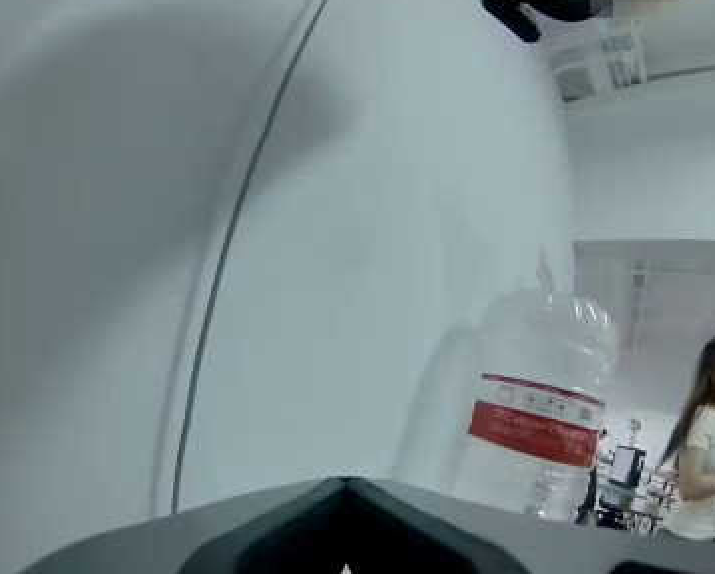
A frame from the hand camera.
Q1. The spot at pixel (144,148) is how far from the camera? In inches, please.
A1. 8.1

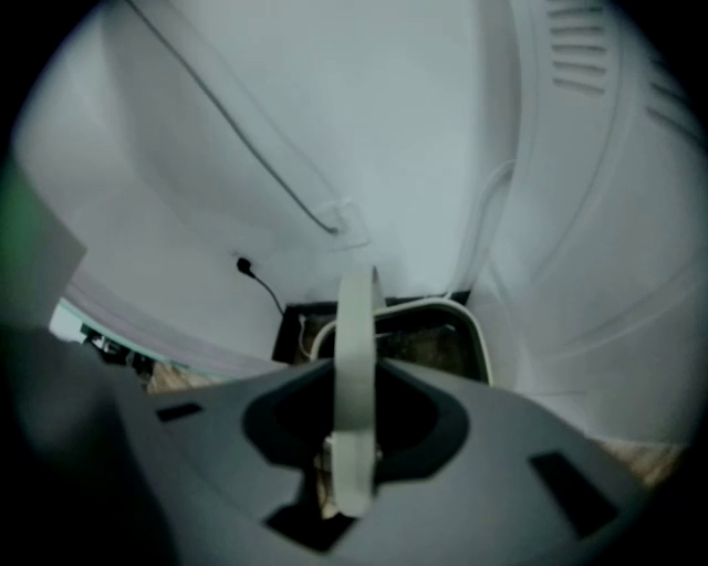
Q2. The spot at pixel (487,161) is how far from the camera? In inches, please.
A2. 5.7

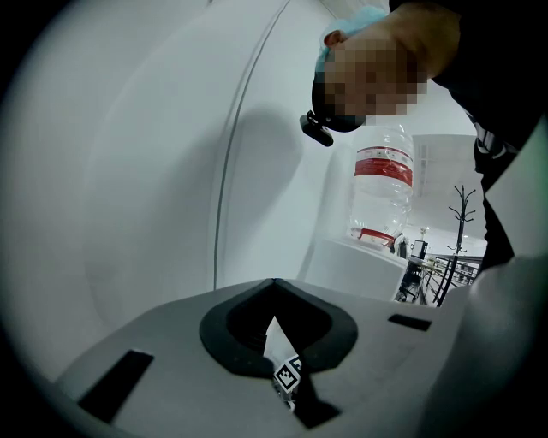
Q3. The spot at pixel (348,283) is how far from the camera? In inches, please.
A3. 12.8

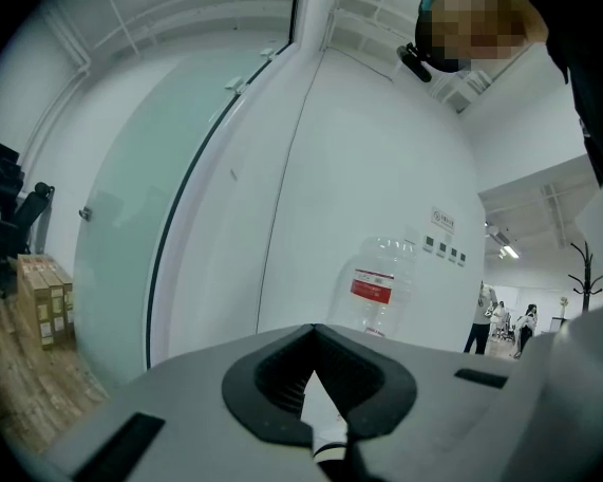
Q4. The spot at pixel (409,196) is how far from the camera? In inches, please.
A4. 34.1

